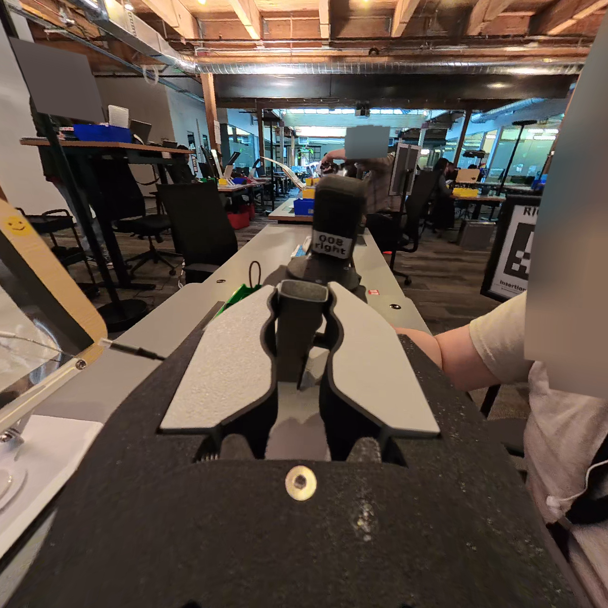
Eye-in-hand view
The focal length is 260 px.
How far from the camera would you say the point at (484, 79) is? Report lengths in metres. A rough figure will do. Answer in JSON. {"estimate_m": 4.77}
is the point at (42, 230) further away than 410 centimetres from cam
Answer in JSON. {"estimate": false}
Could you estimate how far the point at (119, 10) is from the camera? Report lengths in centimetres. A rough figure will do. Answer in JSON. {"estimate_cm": 337}
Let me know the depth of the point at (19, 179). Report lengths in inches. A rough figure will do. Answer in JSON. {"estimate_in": 147}
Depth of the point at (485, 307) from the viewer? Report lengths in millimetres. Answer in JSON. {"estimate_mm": 2301}
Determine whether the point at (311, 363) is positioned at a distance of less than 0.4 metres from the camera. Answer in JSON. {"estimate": true}
